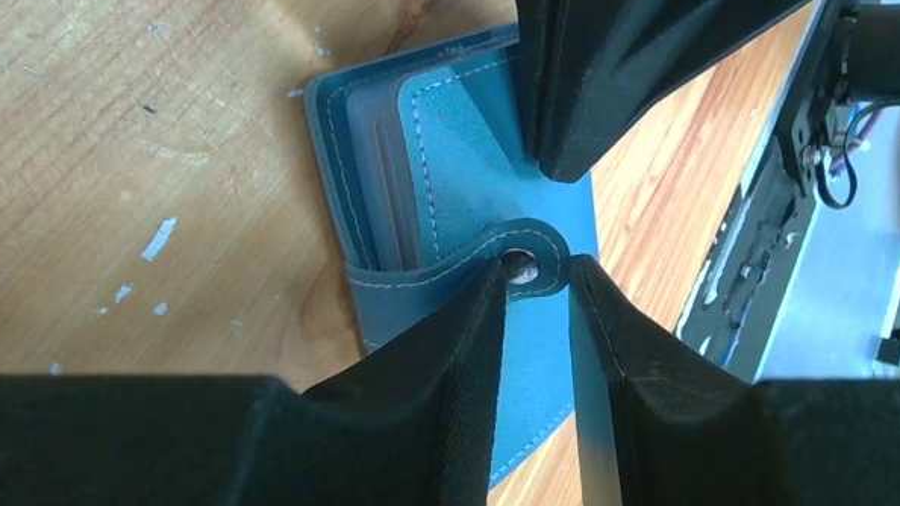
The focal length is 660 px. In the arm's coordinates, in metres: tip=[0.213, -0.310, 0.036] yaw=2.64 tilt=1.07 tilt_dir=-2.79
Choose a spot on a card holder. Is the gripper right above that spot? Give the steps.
Card holder: pixel (443, 199)
Spot straight below the gripper: (529, 257)
Offset right in the image ≈ -0.020 m
Offset up in the image ≈ 0.015 m
Image right, in the arm's axes = (cos(yaw), sin(yaw)) = (cos(2.64), sin(2.64)) = (-0.877, 0.481)
Image up, in the arm's axes = (-sin(yaw), cos(yaw)) = (-0.481, -0.877)
Move = offset right × image right + offset up × image up = -0.020 × (-0.877, 0.481) + 0.015 × (-0.481, -0.877) = (0.010, -0.023) m
Goal = tip + move = (0.213, -0.310) + (0.010, -0.023) = (0.223, -0.333) m
Distance to move = √(0.010² + (-0.023)²) = 0.025 m
Lined up (within 0.02 m)? 0.025 ≥ 0.02, so no
